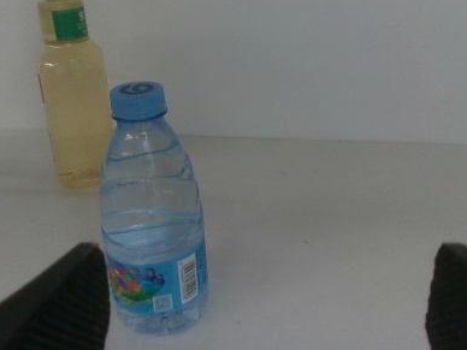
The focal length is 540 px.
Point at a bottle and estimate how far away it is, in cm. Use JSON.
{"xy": [149, 189], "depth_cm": 31.9}
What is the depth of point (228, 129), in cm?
66.7
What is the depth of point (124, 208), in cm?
32.1
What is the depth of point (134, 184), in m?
0.318
